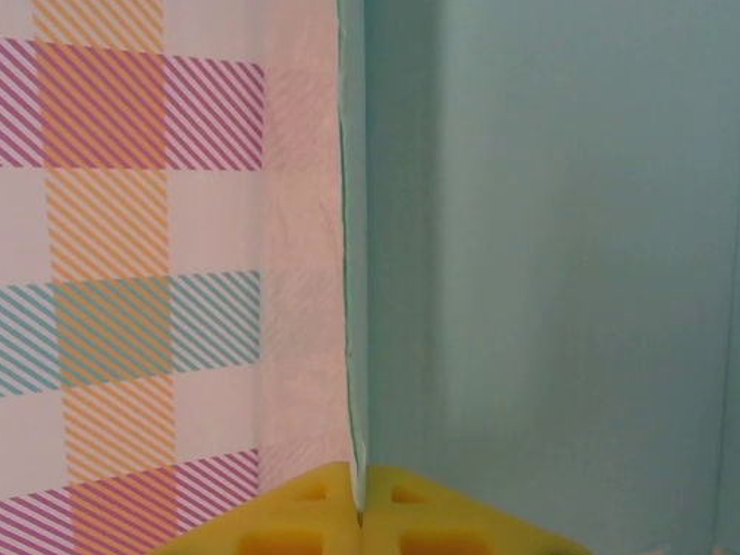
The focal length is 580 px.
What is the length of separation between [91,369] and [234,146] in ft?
0.714

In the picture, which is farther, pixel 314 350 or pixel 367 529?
pixel 314 350

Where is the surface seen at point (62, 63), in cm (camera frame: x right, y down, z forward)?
(-22.2, -15.4, 40.9)

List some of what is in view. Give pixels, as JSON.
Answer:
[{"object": "paper box", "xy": [557, 219]}]

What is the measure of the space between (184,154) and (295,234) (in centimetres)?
11.9

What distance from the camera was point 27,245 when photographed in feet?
1.387

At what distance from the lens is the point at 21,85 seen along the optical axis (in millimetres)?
400

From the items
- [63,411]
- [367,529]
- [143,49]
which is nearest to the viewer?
[367,529]

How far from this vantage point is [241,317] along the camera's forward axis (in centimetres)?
51.7

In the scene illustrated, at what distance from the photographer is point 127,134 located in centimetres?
43.9

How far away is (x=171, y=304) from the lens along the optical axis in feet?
1.585

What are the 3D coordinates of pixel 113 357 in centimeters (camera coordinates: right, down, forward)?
(-21.2, 6.6, 47.0)

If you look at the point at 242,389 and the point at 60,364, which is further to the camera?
the point at 242,389

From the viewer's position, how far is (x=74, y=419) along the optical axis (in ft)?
1.527

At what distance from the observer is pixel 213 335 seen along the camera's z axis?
50.7 centimetres

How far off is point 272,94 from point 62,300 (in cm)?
23.0

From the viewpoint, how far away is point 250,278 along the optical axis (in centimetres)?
51.2

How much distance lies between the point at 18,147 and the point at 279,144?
188 mm
